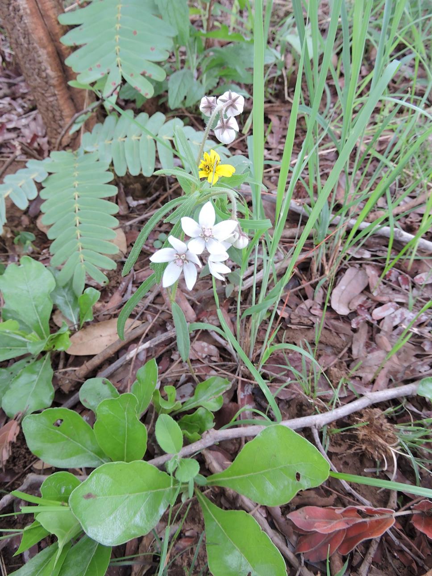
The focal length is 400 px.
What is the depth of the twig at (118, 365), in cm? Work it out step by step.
Edge pixels: (62, 406), (174, 329)
True size ~ 19.2 cm
Size in the image = sqrt((174 - 62)**2 + (406 - 329)**2) = 136 px
Depth = focal length * true size / size in the image = 400 * 19.2 / 136 = 56.5 cm
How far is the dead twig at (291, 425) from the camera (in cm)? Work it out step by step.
Edge pixels: (155, 457), (414, 394)
True size ~ 33.9 cm
Size in the image = sqrt((414 - 155)**2 + (457 - 394)**2) = 267 px
Depth = focal length * true size / size in the image = 400 * 33.9 / 267 = 50.8 cm
